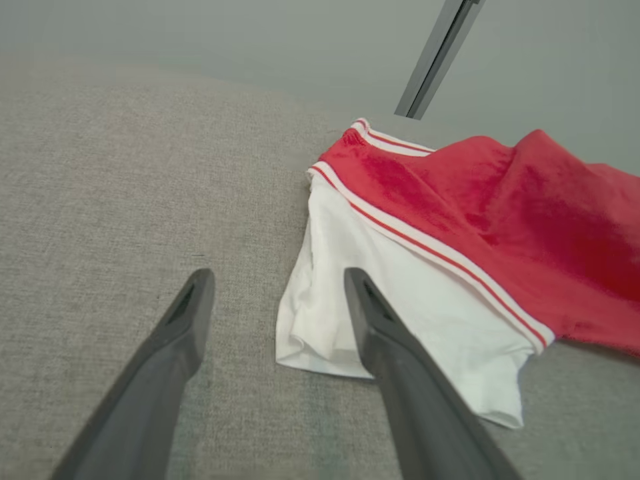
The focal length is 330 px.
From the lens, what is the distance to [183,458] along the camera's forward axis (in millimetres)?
110

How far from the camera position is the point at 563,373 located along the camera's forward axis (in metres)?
0.182

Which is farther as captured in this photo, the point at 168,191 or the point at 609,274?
the point at 609,274

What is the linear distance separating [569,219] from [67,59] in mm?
434

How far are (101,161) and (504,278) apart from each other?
0.820ft

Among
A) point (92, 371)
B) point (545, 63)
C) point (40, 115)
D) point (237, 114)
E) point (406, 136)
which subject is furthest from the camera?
point (545, 63)

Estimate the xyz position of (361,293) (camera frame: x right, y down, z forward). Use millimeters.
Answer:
(11, 15, 93)

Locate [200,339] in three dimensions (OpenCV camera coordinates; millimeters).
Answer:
(-31, 26, 84)

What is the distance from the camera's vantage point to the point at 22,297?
0.124 m

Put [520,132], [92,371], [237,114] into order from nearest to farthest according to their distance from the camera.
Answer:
1. [92,371]
2. [237,114]
3. [520,132]

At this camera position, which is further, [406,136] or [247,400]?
[406,136]

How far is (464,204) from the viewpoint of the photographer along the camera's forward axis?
22.9 cm

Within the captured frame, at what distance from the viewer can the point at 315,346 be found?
0.142 metres

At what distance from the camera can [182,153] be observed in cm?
21.6

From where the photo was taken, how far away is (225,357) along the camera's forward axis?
13.5cm

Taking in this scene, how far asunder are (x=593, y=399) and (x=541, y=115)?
2.402 feet

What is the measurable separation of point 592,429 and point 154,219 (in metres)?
0.243

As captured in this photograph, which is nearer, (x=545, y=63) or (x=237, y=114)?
(x=237, y=114)

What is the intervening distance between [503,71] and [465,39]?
11.0 centimetres

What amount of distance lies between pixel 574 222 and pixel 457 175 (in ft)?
0.236

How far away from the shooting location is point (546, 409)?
0.166 m

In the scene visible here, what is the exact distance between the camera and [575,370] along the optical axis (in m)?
0.185

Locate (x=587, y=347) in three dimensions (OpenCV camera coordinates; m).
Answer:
(0.150, 0.061, 0.198)
